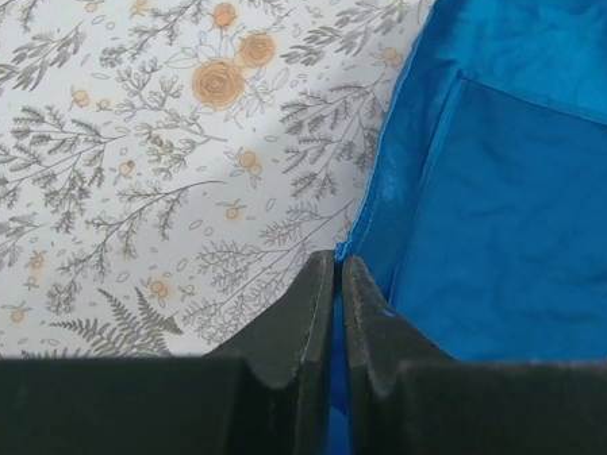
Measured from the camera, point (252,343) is 3.4 in away.
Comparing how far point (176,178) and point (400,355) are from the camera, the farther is point (176,178).
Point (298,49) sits 16.3 in from the camera.
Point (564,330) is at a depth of 15.1 in.
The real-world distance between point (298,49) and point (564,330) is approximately 11.6 in.
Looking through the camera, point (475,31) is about 15.9 in away.
